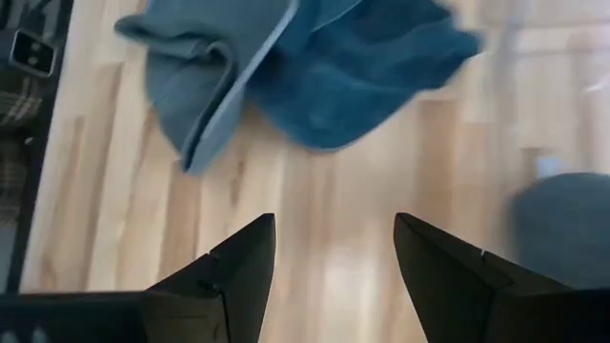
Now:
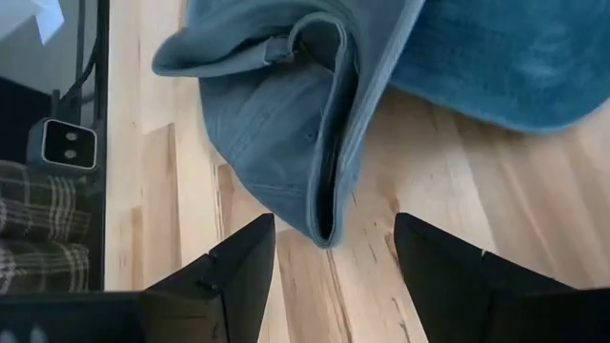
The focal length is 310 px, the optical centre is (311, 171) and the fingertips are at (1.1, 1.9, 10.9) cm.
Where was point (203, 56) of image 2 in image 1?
[152, 35]
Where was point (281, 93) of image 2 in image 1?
[196, 78]
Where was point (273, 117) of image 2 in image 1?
[188, 90]
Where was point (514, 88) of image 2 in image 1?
[305, 123]
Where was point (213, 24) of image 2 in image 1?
[161, 20]
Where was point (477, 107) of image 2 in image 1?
[286, 127]
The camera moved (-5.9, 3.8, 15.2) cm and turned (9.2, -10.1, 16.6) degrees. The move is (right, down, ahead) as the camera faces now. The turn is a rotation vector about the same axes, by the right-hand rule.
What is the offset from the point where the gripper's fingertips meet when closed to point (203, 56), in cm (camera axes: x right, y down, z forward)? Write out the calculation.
In image 1: (152, 35)
Lens distortion: small
Without the rotation = (152, 35) rotated by (-9.2, 10.1, -16.6) degrees = (199, 135)
Disparity in y = 135 - 56 = 79 px
Pixels from centre = 135 - 171 = -36 px
Depth = (focal length · move down - pixels from centre · move ahead) / disparity = (310 · 3.8 - (-36) · 15.2) / 79 = (1178 - (-547.2)) / 79 = 1725.2 / 79 = 21.8 cm
Right of the camera = (x - centre x) · depth / focal length = (203 - 311) · 21.8 / 310 = -7.6 cm
Down from the camera = (y - centre y) · depth / focal length = (56 - 171) · 21.8 / 310 = -8.1 cm
Offset = (right, down, depth) - fingertips = (-7.6, -8.1, 21.8) - (1.1, 1.9, 10.9) = (-8.7, -10.0, 10.9) cm
Is that point where the fingertips would close? no
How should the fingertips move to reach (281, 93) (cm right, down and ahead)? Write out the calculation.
In image 1: (196, 78)
Lens distortion: small
Without the rotation = (196, 78) rotated by (-9.2, 10.1, -16.6) degrees = (244, 159)
Disparity in y = 159 - 93 = 66 px
Pixels from centre = 159 - 171 = -12 px
Depth = (focal length · move down - pixels from centre · move ahead) / disparity = (310 · 3.8 - (-12) · 15.2) / 66 = (1178 - (-182.4)) / 66 = 1360.4 / 66 = 20.6 cm
Right of the camera = (x - centre x) · depth / focal length = (281 - 311) · 20.6 / 310 = -2.0 cm
Down from the camera = (y - centre y) · depth / focal length = (93 - 171) · 20.6 / 310 = -5.2 cm
Offset = (right, down, depth) - fingertips = (-2.0, -5.2, 20.6) - (1.1, 1.9, 10.9) = (-3.1, -7.1, 9.7) cm
Is that point where the fingertips would close? no
